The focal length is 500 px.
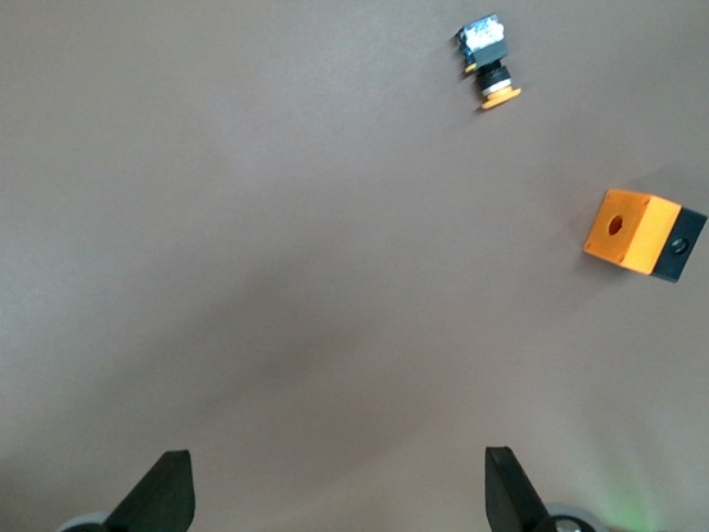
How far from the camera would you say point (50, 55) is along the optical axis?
45.8 cm

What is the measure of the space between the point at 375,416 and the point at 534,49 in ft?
1.393

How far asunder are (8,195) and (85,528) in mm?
478

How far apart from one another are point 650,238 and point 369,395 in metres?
0.332

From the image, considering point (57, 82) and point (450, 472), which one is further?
point (450, 472)

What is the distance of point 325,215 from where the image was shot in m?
0.509

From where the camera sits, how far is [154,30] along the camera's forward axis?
45.9 centimetres

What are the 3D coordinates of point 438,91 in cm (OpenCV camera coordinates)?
(8.3, -17.1, 48.9)

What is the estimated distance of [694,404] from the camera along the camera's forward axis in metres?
0.598

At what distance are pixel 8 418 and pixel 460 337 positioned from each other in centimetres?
49.6

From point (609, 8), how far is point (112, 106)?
1.599 feet

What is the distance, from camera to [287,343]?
0.539m

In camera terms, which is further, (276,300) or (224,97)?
(276,300)

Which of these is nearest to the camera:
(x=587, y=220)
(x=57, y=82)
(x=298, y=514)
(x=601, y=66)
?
(x=57, y=82)

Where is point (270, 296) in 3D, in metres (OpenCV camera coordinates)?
(-0.088, 0.032, 0.525)

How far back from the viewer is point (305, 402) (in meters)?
0.557

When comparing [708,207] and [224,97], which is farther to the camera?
[708,207]

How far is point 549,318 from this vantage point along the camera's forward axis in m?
0.555

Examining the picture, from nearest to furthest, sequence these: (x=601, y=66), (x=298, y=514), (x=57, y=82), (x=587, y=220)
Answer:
(x=57, y=82) < (x=601, y=66) < (x=587, y=220) < (x=298, y=514)

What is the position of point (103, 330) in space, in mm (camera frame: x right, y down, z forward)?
(-261, 68, 521)

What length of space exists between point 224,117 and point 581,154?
36.4cm

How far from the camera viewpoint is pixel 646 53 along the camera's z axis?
494mm

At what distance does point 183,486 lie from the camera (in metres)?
0.145
